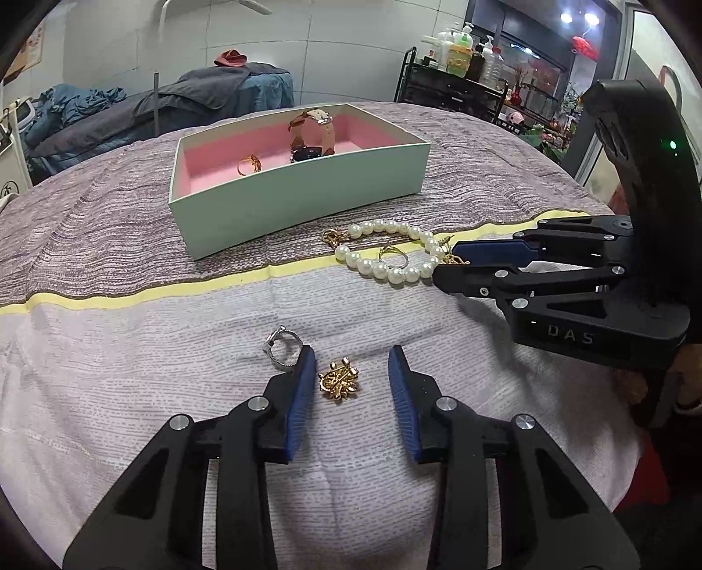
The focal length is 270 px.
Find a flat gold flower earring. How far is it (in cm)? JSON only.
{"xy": [339, 379], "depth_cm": 11.4}
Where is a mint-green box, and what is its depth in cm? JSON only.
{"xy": [303, 207], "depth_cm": 18.1}
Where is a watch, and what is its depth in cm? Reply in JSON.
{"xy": [308, 136], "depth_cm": 24.9}
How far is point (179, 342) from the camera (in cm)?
12.0
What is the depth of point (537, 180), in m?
0.36
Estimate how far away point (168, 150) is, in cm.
28.9
